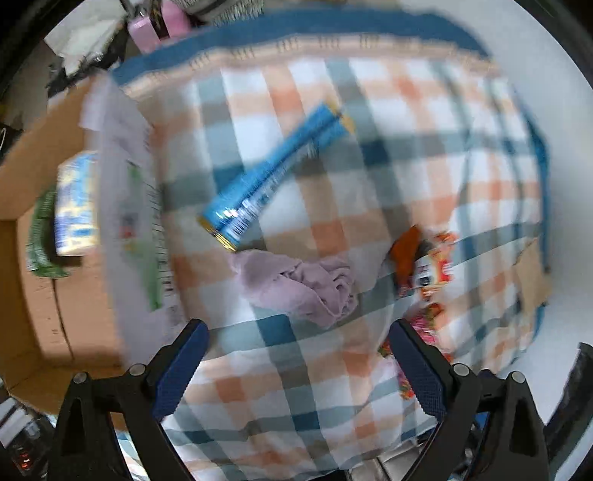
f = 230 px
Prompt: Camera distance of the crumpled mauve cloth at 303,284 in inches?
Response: approx. 7.4 inches

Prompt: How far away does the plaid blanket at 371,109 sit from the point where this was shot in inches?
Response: approx. 8.0 inches

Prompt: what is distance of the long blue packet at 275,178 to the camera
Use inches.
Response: approx. 7.6 inches

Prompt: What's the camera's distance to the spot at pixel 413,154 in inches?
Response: approx. 8.1 inches

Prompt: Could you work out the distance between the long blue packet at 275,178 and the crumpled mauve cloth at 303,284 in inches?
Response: approx. 3.6 inches

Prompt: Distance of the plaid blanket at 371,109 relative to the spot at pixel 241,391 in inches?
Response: approx. 12.5 inches

